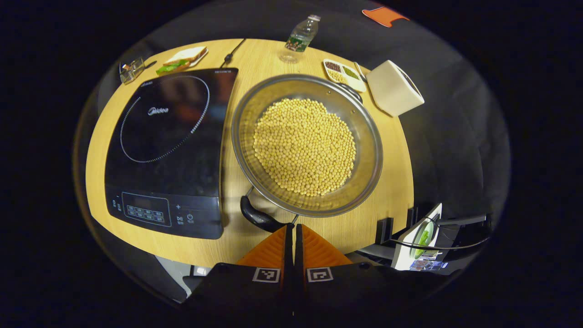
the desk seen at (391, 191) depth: 31.5 centimeters
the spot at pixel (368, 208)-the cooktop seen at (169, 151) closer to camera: The cooktop seen at (169, 151)
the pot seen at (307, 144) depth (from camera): 25.7 centimeters
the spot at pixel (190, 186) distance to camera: 15.3 centimeters
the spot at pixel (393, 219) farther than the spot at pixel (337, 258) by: 19.7 centimeters
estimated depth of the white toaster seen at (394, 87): 25.5 centimeters
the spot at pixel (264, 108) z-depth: 23.8 centimeters
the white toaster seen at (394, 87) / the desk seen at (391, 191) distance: 31.7 centimeters
